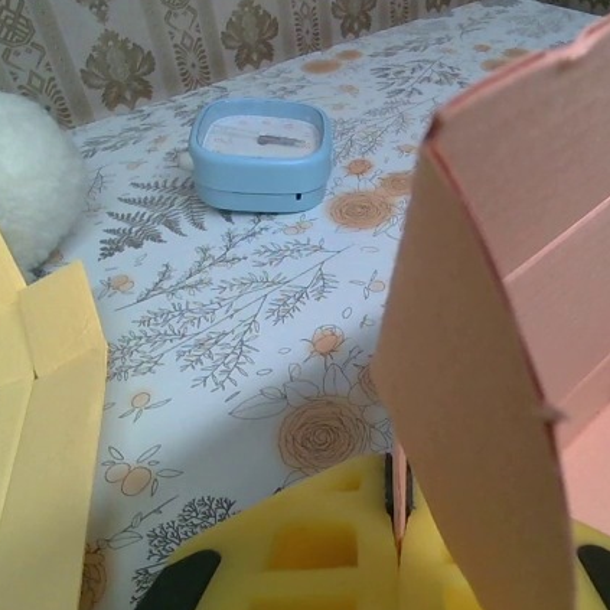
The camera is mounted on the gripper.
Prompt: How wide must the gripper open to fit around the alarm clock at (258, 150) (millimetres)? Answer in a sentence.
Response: The alarm clock at (258, 150) is roughly 87 mm across.

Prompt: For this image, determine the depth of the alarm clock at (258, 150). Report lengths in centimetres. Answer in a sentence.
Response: Seen from the camera, the alarm clock at (258, 150) lies at a depth of 37.0 cm.

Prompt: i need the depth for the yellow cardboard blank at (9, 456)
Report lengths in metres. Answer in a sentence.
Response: The yellow cardboard blank at (9, 456) lies at roughly 0.220 m from the camera.

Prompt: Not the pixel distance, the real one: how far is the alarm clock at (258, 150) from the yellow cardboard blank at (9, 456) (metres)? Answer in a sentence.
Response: The yellow cardboard blank at (9, 456) lies at a distance from the alarm clock at (258, 150) of about 0.226 m.

